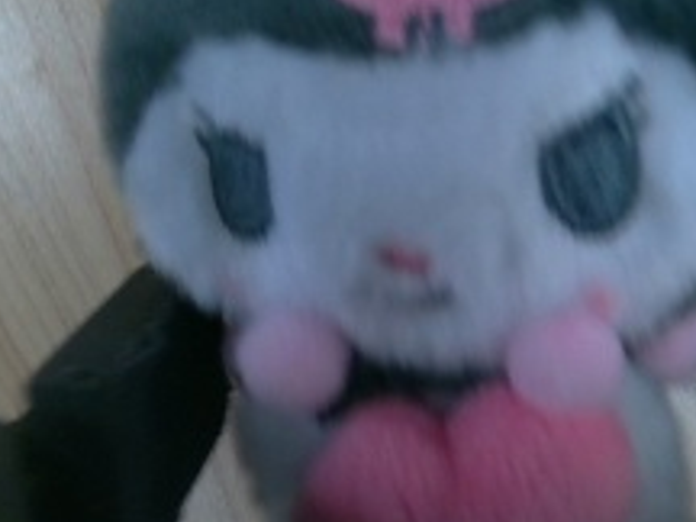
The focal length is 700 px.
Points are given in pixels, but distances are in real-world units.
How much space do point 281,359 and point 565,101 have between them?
0.036m

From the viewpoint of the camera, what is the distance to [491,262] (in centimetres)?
6.4

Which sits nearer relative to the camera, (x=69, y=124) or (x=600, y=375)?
(x=600, y=375)

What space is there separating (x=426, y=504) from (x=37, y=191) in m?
0.079

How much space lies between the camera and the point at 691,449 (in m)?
0.107

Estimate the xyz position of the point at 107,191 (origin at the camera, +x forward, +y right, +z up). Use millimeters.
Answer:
(110, -36, 11)

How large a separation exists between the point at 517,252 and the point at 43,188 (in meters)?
0.078

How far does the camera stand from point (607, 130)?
0.061 metres

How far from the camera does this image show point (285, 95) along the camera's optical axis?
0.209 ft

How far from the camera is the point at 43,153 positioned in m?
0.110

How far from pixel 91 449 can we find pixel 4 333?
5.7cm

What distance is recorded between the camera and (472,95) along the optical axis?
6.1 cm

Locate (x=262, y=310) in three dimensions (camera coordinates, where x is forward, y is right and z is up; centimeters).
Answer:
(7.0, -0.8, -0.5)

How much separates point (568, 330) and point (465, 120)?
0.87 inches

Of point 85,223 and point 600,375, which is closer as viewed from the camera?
point 600,375

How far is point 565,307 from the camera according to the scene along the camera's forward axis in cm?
6.5

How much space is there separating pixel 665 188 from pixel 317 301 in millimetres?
35

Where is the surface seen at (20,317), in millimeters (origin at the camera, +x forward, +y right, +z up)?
(115, -51, -9)

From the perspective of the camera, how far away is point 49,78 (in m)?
0.107

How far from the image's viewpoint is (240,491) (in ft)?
0.382
